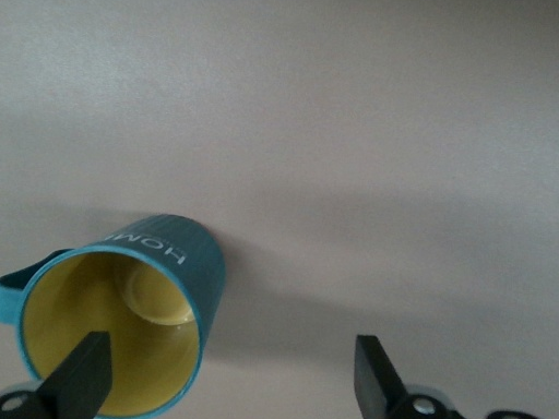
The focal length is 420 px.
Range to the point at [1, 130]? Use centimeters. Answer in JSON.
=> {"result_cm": 26.2}
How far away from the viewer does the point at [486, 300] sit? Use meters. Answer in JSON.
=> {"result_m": 0.277}
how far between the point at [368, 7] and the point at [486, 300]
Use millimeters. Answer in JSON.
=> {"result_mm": 198}
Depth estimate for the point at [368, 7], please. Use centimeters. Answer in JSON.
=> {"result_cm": 24.8}
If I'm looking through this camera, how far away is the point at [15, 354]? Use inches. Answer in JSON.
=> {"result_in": 11.3}
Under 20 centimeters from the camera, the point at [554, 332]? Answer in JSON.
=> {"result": false}
